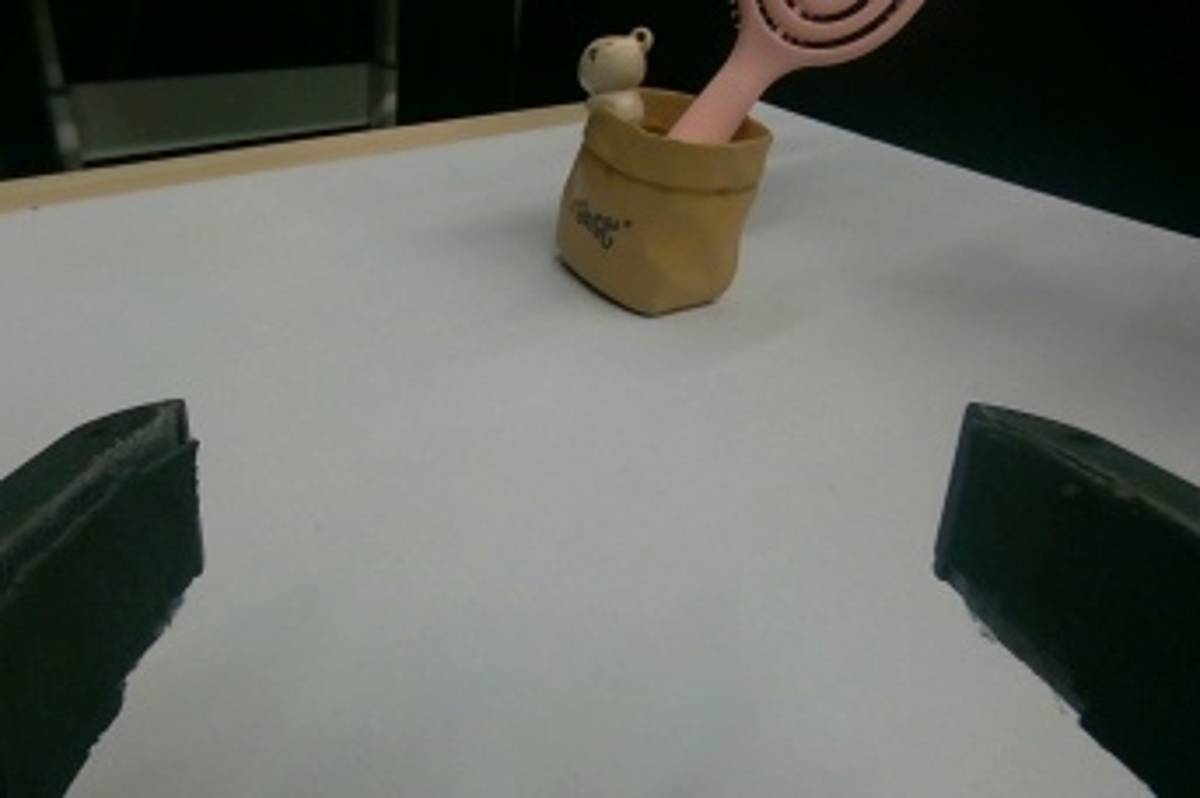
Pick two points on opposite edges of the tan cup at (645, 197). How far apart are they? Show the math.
Physical size ≈ 7.8 cm
Endpoints: (570, 173), (743, 230)
Size in pixels = √((743 − 570)² + (230 − 173)²) = 182 px
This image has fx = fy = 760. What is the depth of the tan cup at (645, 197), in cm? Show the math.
Depth = focal length × physical size ÷ size in pixels = 760 × 7.8 ÷ 182 = 32.6 cm
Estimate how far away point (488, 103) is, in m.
2.099
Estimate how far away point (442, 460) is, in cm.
23.6
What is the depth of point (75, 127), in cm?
148.0
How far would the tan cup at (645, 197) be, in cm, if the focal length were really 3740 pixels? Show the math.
Depth = focal length × physical size ÷ size in pixels = 3740 × 7.8 ÷ 182 = 160.3 cm
